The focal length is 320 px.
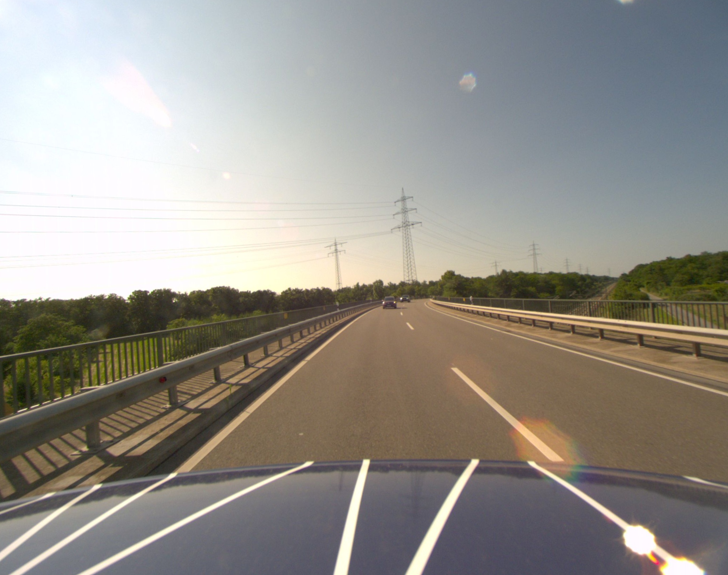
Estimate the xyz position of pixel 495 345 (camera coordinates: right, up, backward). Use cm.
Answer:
(410, -181, -993)

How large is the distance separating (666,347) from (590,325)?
63.7 inches

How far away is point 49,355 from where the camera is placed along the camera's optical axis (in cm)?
6075

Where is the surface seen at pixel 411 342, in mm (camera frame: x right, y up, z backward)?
(1663, -1928, -11190)

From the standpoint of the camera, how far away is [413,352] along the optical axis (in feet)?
30.3

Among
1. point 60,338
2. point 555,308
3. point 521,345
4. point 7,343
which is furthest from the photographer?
point 60,338

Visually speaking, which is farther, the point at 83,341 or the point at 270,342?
the point at 83,341

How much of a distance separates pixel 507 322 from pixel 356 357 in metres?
9.78

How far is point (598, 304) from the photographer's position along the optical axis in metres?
10.2

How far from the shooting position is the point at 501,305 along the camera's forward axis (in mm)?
18827

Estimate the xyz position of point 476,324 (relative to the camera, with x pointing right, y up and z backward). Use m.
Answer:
(5.90, -1.94, -16.75)

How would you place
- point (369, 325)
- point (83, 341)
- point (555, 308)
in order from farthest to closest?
point (83, 341)
point (369, 325)
point (555, 308)

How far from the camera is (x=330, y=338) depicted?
13.2m

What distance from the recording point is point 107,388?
465 cm

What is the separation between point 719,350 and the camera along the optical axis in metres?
5.46

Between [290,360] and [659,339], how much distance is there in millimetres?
8392

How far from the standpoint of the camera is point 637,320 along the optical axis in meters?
8.75

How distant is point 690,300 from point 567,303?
3682 inches

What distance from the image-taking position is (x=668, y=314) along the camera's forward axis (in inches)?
304

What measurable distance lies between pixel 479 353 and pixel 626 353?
10.9 feet

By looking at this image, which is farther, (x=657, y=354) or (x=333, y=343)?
(x=333, y=343)

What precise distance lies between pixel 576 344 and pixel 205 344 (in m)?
9.95

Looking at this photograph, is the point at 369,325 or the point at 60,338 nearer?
the point at 369,325
